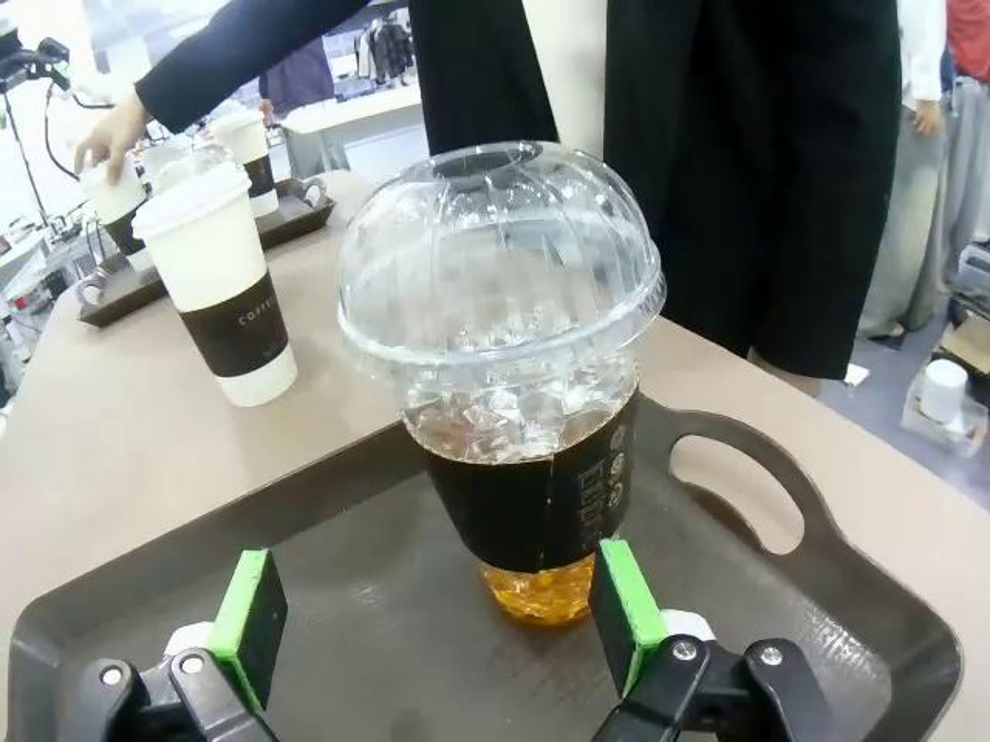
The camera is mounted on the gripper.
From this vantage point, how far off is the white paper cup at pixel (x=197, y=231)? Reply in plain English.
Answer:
The white paper cup at pixel (x=197, y=231) sits about 307 mm away.
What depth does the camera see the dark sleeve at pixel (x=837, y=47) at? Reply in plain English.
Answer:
The depth is 284 mm.
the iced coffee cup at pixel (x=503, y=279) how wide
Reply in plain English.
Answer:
About 79 mm.
